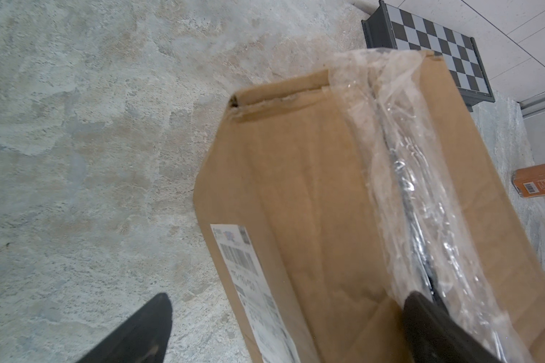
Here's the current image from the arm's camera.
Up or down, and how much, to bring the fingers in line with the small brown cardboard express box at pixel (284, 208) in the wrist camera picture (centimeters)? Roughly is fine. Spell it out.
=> four centimetres up
